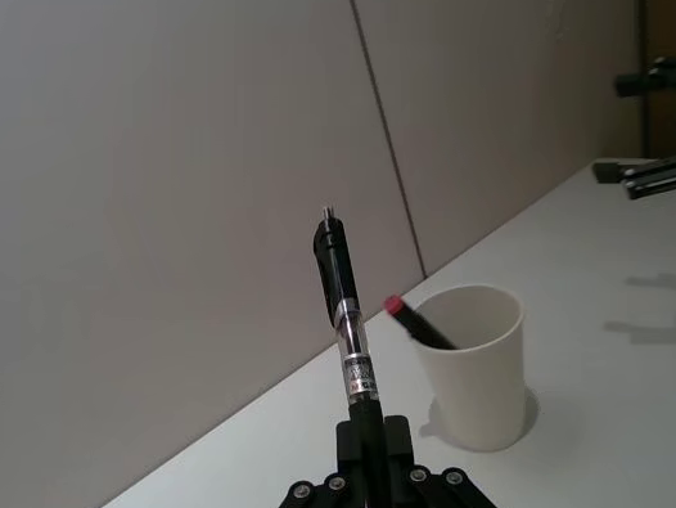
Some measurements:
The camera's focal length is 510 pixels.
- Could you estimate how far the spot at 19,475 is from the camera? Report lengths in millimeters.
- About 423 mm.
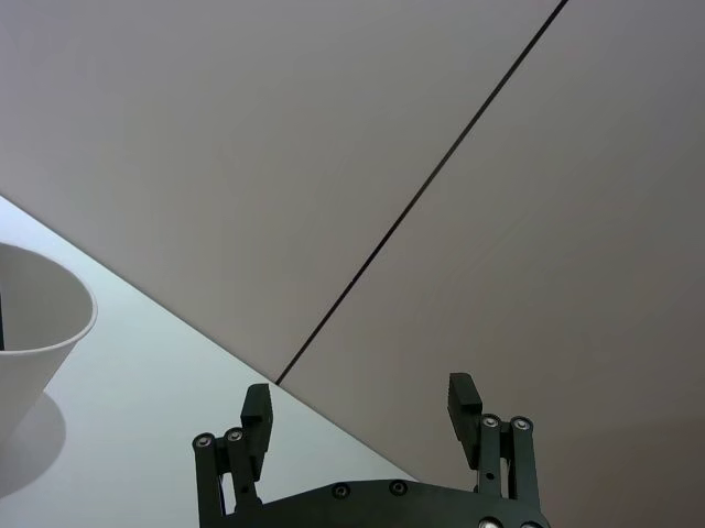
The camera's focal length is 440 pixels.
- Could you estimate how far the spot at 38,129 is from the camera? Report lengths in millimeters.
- About 436 mm.
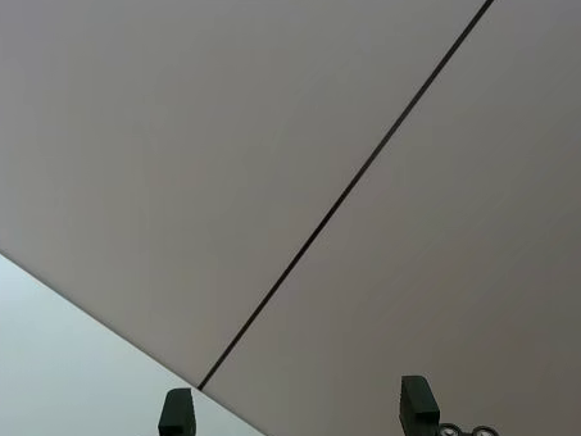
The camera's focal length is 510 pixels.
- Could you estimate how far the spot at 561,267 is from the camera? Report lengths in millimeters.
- About 379 mm.
